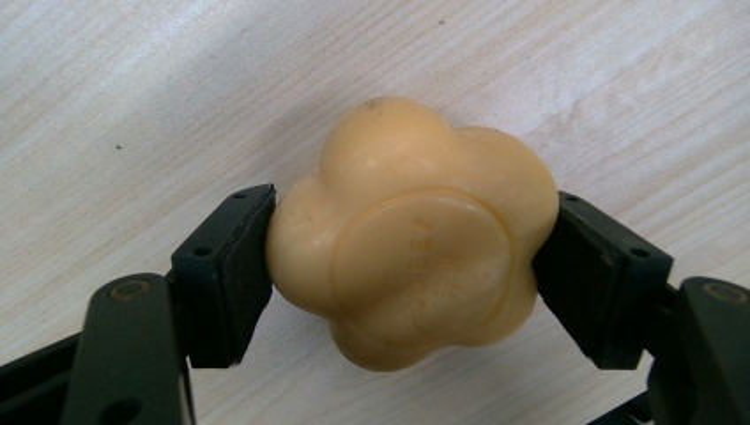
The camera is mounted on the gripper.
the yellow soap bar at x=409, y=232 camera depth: 7.5 cm
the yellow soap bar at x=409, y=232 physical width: 6.1 cm
